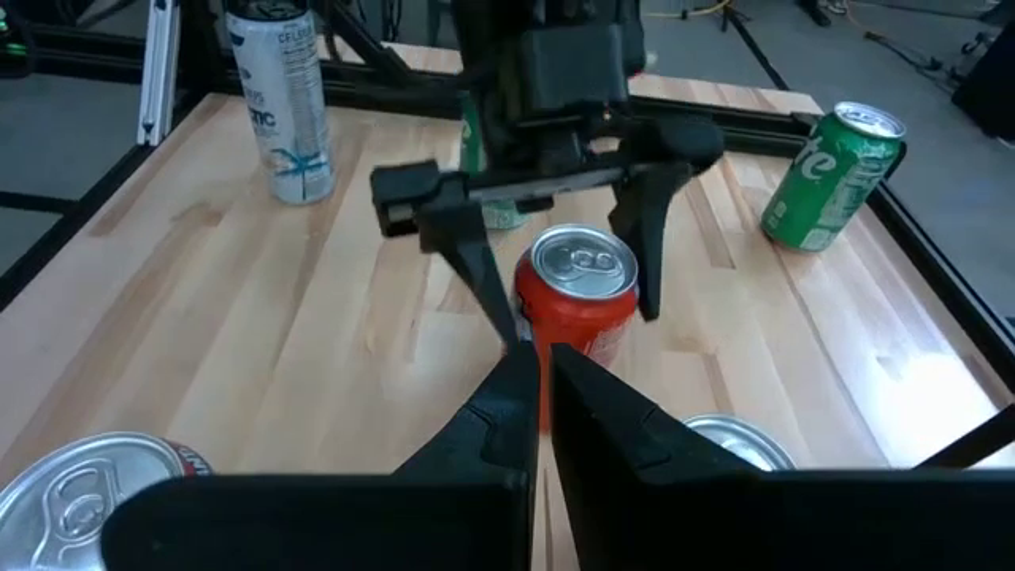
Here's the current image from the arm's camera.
Which direction would be a mistaken instruction for sliding from the green can @ column 844, row 160 over to the orange can @ column 576, row 272 in this image, left or right? Return JSON.
=> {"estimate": "right"}
Trimming a strip off just one side edge, which side, left or right, would you crop to cut out the green can @ column 844, row 160 but keep the orange can @ column 576, row 272? Return JSON.
=> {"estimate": "right"}
If the arm drove the camera straight at either of the orange can @ column 576, row 272 or the green can @ column 844, row 160 at the same speed, which would leave less time to stop before impact? Return JSON.
=> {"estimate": "the orange can"}
